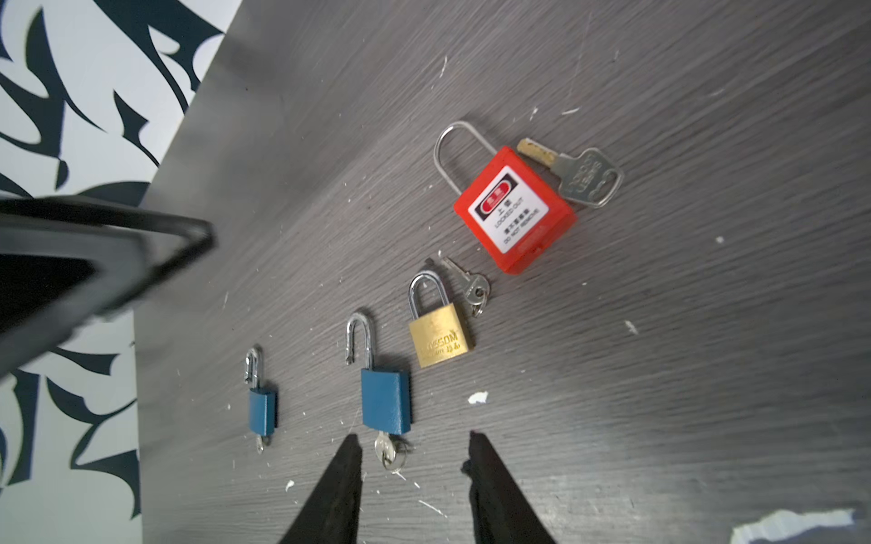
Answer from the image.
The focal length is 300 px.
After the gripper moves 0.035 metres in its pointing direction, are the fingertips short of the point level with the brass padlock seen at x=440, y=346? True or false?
true
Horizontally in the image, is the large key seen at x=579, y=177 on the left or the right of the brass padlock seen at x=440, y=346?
right
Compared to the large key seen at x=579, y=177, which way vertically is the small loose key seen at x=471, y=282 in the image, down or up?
down
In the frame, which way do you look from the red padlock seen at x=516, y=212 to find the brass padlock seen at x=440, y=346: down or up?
down
